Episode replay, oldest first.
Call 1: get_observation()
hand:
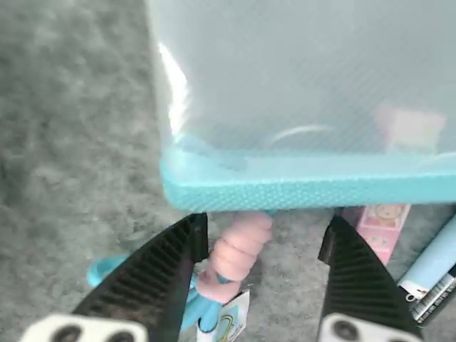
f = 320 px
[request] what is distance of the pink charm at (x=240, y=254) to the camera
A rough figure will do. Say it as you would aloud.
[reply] twelve centimetres
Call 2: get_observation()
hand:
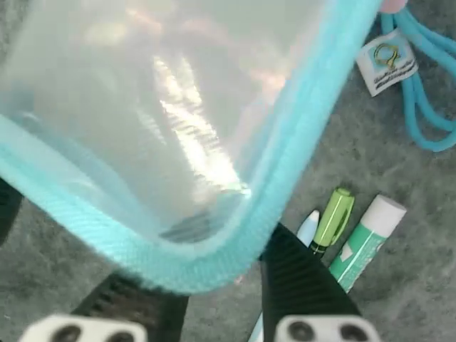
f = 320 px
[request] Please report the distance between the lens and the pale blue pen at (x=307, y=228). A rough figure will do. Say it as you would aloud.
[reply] twenty-two centimetres
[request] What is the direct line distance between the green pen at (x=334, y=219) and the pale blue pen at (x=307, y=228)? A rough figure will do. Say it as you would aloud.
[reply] two centimetres
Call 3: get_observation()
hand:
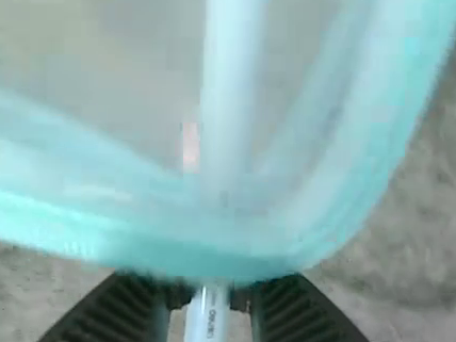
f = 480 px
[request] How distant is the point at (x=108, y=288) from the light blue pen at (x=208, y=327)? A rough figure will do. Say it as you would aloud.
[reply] four centimetres
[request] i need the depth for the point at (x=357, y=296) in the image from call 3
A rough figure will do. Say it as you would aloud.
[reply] twenty-one centimetres
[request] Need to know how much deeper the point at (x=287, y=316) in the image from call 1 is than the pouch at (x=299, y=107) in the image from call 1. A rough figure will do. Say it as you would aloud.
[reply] five centimetres
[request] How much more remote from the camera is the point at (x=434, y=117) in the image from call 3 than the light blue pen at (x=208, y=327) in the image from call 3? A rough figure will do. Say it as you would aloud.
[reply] three centimetres
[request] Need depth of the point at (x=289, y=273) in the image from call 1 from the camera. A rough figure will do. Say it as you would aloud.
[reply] fifteen centimetres
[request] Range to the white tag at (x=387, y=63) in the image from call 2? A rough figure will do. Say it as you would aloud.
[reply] nineteen centimetres
